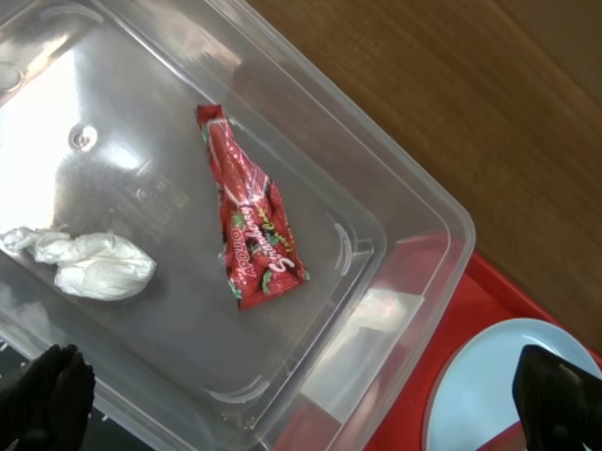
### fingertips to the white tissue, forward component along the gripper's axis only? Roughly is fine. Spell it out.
Fourteen centimetres

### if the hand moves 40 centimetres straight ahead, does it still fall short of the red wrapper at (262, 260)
No

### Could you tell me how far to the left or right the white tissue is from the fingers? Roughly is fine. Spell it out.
Left eleven centimetres

